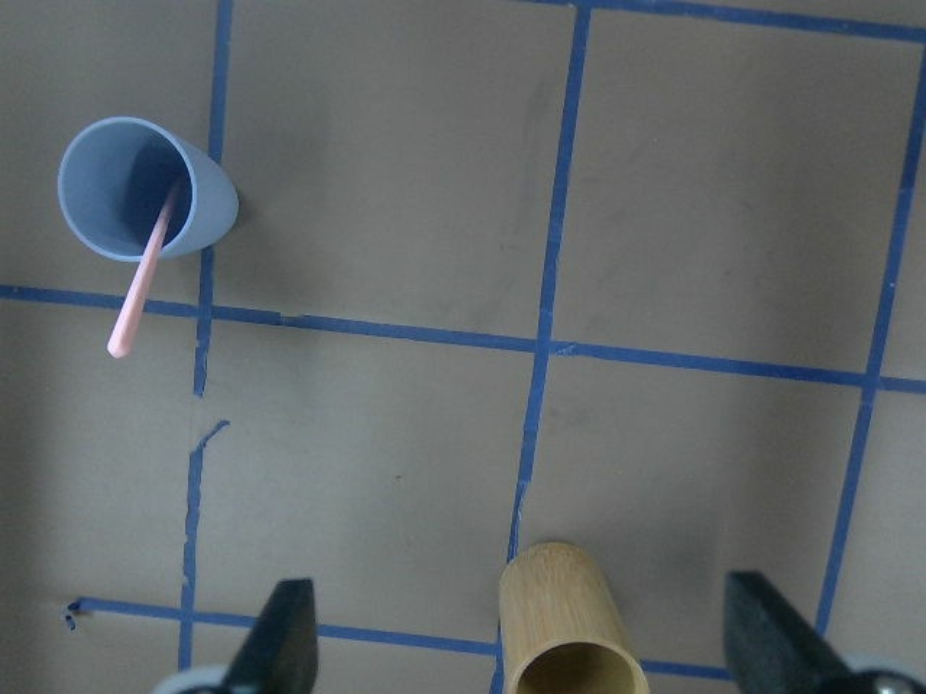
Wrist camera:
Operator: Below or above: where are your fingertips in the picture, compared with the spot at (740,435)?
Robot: below
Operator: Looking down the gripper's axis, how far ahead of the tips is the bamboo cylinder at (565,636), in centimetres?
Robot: 20.9 cm
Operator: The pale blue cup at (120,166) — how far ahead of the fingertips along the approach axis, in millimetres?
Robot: 275 mm
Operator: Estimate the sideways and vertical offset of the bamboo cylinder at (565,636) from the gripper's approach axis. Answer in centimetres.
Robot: 4.3 cm to the right; 12.6 cm down
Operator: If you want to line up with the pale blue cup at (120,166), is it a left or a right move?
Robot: left
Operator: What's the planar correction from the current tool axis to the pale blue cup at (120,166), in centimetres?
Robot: 23.0 cm to the left; 14.7 cm up
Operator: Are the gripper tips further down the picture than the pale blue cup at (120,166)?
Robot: yes
